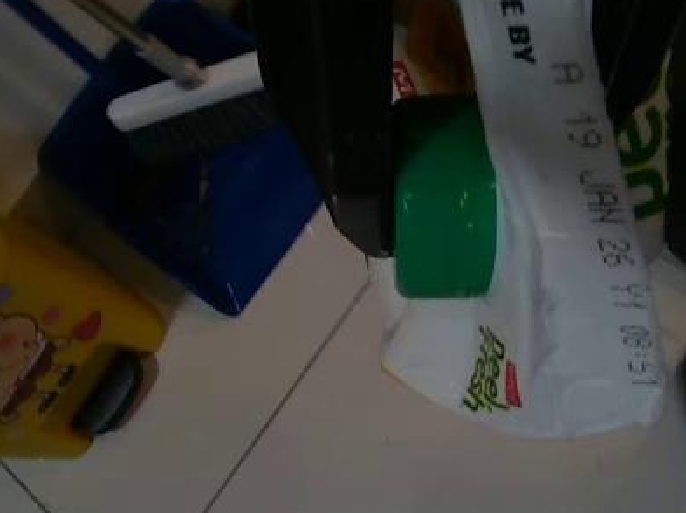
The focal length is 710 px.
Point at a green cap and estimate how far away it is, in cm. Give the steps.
Location: (440, 152)
Edge pixels: (441, 96), (449, 296)
Size in pixels = sqrt((449 - 441)**2 + (296 - 96)**2) = 200 px
Real size ~ 2.5 cm
Distance = focal length * real size / size in pixels = 710 * 2.5 / 200 = 8.9 cm
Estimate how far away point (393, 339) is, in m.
0.133
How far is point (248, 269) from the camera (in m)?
0.744
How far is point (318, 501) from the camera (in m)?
0.683
